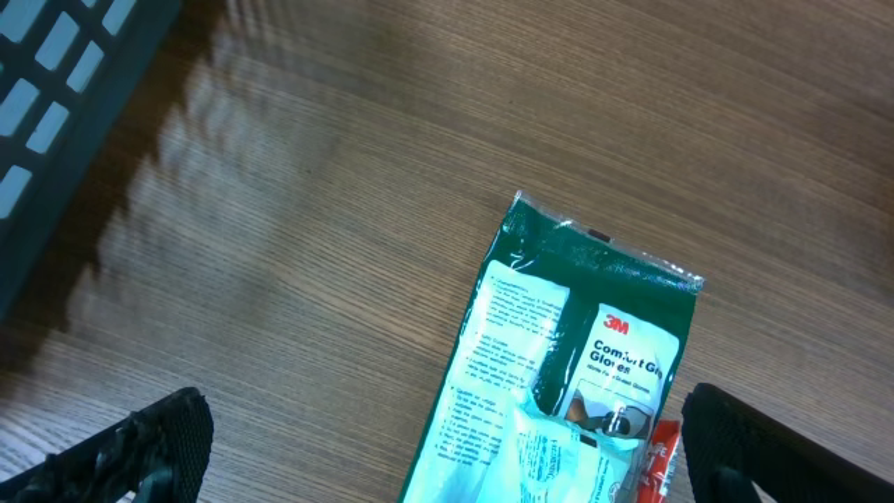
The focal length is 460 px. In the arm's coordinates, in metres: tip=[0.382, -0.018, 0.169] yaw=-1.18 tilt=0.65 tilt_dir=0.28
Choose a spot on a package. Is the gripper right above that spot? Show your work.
Package: pixel (576, 327)
Going straight down, the gripper lands at: (419, 366)
Error right in the image ≈ 0.092 m
Error up in the image ≈ 0.024 m
Image right, in the arm's axes = (cos(yaw), sin(yaw)) = (cos(-1.18), sin(-1.18)) = (0.381, -0.925)
Image up, in the arm's axes = (-sin(yaw), cos(yaw)) = (0.925, 0.381)
Move = error right × image right + error up × image up = 0.092 × (0.381, -0.925) + 0.024 × (0.925, 0.381) = (0.057, -0.076) m
New position = tip + move = (0.382, -0.018) + (0.057, -0.076) = (0.439, -0.094) m
Length of the move = √(0.057² + (-0.076)²) = 0.095 m
Lined up (within 0.02 m)? 0.095 ≥ 0.02, so no
